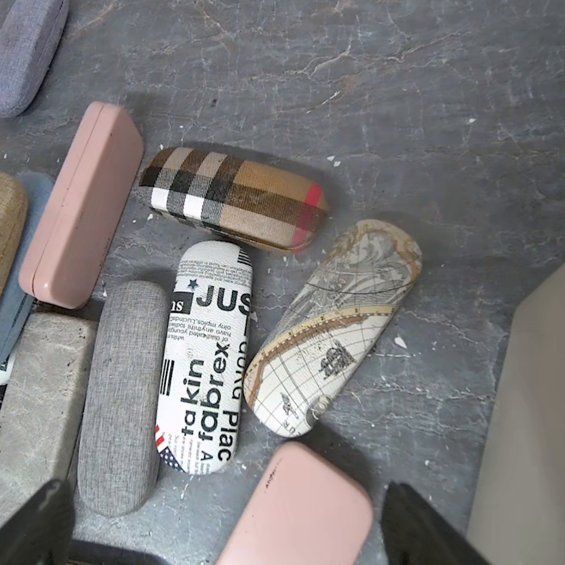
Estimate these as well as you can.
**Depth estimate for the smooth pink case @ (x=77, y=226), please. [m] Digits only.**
0.312

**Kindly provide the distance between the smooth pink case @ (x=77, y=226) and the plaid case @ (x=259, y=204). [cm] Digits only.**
14.3

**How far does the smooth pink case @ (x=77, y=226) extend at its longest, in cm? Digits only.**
15.9

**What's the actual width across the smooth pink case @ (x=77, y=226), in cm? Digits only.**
6.4

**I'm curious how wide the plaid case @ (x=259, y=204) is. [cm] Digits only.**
5.8

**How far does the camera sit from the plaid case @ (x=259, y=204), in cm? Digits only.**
30.1

